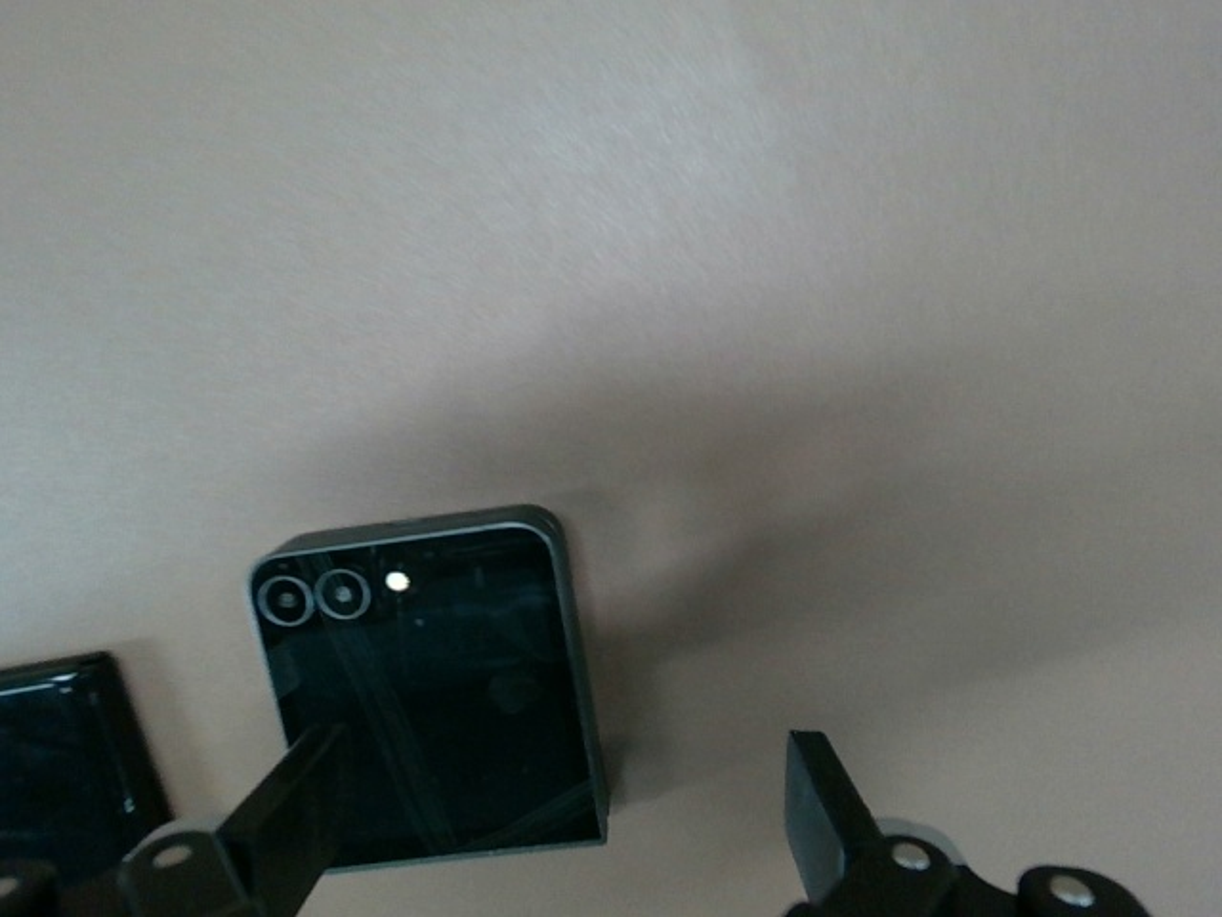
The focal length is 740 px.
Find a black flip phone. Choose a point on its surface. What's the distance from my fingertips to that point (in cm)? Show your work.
Where the fingertips would meet: pixel (570, 746), depth ≈ 16.4 cm
Black flip phone: pixel (426, 635), depth ≈ 16.3 cm
Ahead = object depth − fingertip depth = 16.3 − 16.4 = -0.1 cm
Right of the fingertips ≈ -3.2 cm
Down from the fingertips ≈ -2.5 cm
Distance = √(ahead² + right² + down²) = √((-0.1)² + (-3.2)² + (-2.5)²) = 4.1 cm
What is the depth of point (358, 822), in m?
0.175
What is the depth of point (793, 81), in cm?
15.3
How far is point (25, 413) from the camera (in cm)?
17.2
